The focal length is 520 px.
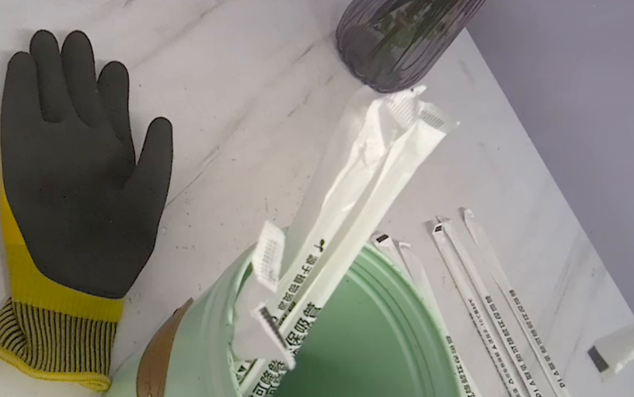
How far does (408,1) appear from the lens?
55.3cm

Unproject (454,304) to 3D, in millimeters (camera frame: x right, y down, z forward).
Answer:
(116, 91, 515)

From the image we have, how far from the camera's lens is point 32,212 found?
28.3 cm

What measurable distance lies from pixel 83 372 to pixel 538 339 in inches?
17.31

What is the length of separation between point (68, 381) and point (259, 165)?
0.237 metres

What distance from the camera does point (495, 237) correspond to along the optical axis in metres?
0.605

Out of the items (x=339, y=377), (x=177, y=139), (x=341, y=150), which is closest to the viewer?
(x=341, y=150)

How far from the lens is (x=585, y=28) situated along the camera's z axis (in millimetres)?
766

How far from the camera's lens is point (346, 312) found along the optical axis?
0.847 ft

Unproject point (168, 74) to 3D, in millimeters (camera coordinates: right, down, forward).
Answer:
(-125, -98, 435)

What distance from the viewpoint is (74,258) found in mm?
287

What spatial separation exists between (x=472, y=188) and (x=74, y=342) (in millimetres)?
462

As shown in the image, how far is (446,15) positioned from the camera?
1.823ft

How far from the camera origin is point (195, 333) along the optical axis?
191 millimetres

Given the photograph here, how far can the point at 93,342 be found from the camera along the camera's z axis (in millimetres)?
283

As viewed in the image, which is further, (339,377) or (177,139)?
(177,139)

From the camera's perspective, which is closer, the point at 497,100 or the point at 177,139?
the point at 177,139

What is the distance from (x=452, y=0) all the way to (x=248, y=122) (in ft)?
0.709

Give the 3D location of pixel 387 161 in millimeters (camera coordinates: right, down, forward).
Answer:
(21, -11, 194)

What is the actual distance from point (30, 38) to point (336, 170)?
29.7 centimetres

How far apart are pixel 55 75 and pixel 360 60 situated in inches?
12.99

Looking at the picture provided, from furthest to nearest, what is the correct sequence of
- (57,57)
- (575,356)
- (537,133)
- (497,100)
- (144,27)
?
(537,133) → (497,100) → (575,356) → (144,27) → (57,57)
